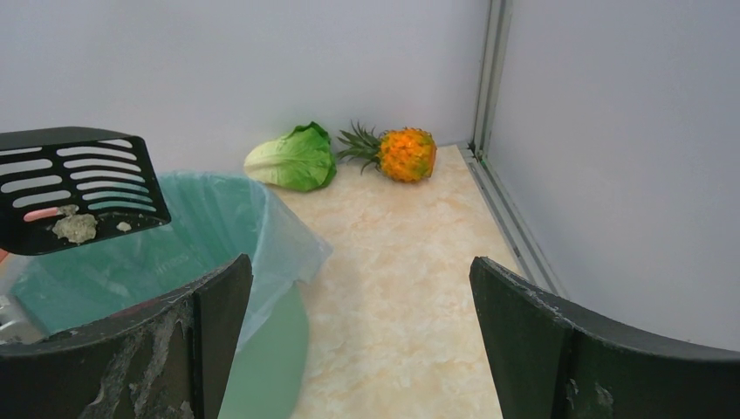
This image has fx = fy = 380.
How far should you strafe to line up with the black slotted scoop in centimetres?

21.6 centimeters left

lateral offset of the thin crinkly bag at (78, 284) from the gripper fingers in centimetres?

27.8 centimeters left

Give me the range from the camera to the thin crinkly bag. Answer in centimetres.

36.0 centimeters

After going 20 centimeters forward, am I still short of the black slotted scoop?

no

